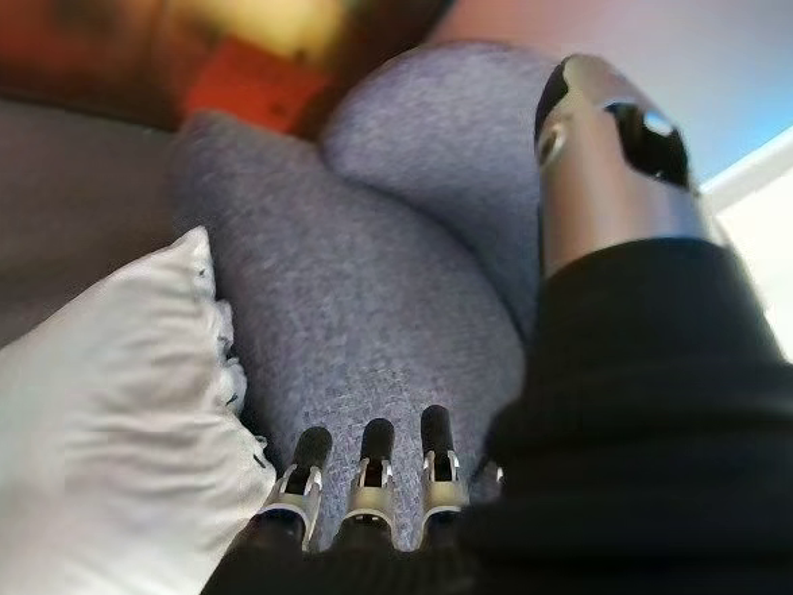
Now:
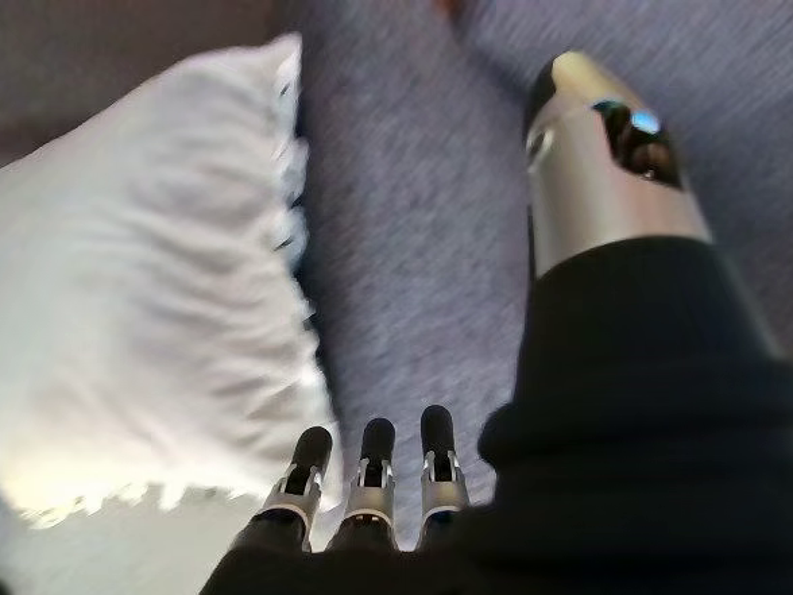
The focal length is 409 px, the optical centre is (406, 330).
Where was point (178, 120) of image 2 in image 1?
[120, 327]
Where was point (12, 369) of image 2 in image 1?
[14, 570]
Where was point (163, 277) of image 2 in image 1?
[141, 463]
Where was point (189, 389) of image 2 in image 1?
[185, 549]
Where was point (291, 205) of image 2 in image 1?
[227, 358]
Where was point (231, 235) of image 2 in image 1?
[189, 410]
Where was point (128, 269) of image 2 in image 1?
[109, 465]
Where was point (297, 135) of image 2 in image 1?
[218, 299]
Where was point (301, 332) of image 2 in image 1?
[261, 469]
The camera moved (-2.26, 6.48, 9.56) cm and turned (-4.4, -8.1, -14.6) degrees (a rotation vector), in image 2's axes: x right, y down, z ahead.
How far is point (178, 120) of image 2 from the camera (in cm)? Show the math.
Same point in image 1: (120, 327)
Lens distortion: small
Corrected for the turn = (120, 327) rotated by (4.4, 8.1, 14.6) degrees = (209, 237)
Shift in y = 237 - 120 = 117 px
Pixels from centre = 237 - 330 = -93 px
Depth = (focal length * move down - pixels from centre * move ahead) / shift = (409 * 6.48 - (-93) * 9.56) / 117 = (2650.32 - (-889.08)) / 117 = 3539.4 / 117 = 30.3 cm
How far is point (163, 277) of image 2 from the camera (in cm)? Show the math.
Same point in image 1: (141, 463)
Lens distortion: small
Corrected for the turn = (141, 463) rotated by (4.4, 8.1, 14.6) degrees = (201, 363)
Shift in y = 363 - 277 = 86 px
Pixels from centre = 363 - 330 = 33 px
Depth = (focal length * move down - pixels from centre * move ahead) / shift = (409 * 6.48 - 33 * 9.56) / 86 = (2650.32 - 315.48) / 86 = 2334.84 / 86 = 27.1 cm
